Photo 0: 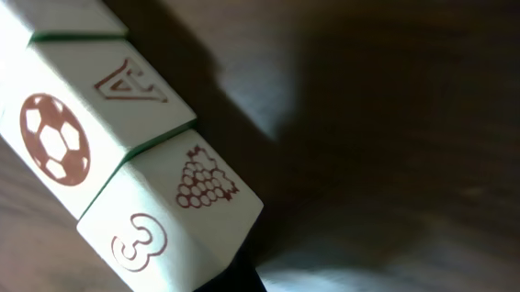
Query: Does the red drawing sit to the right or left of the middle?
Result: left
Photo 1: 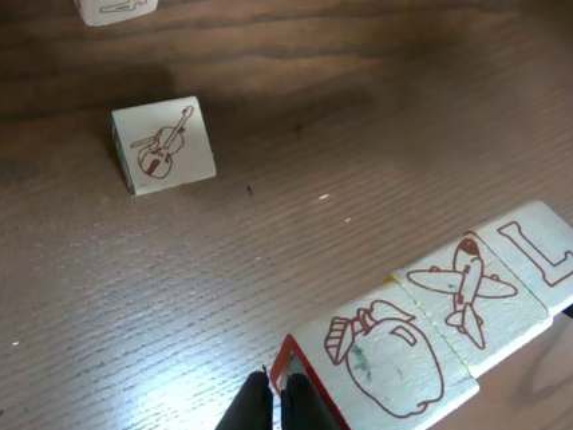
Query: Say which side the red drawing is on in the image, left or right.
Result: right
